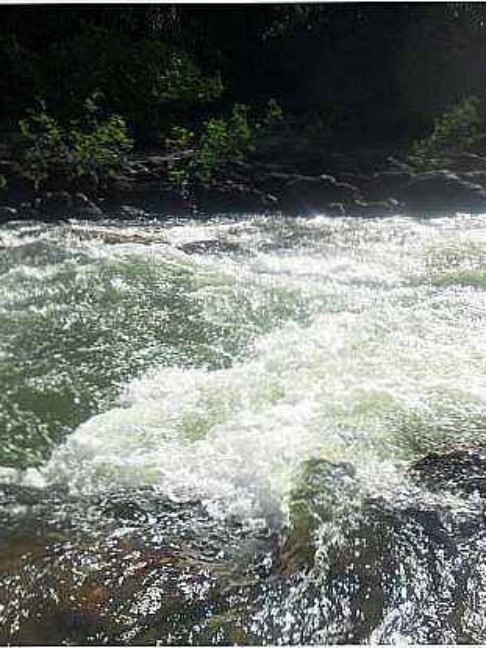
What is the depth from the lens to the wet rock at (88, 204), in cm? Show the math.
Opposite edges: (74, 194), (100, 216)
Real size parallel to the image plane ≈ 42.7 cm
Size in pixels = sqrt((100 - 74)^2 + (216 - 194)^2) = 34 px
Focal length ≈ 700 px
Distance = focal length * real size / size in pixels = 700 * 42.7 / 34 = 879.1 cm
